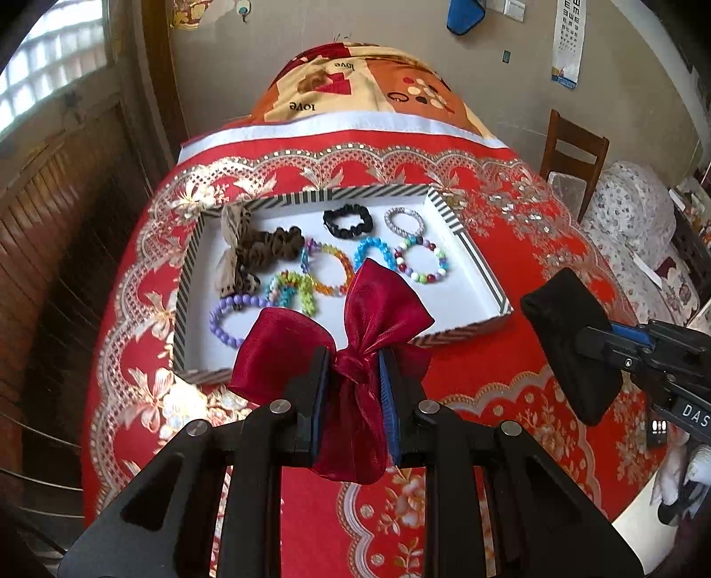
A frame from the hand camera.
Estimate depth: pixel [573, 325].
4.8 inches.
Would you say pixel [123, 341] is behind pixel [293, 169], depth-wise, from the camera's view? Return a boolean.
False
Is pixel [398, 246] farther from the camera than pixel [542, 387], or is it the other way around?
Pixel [398, 246].
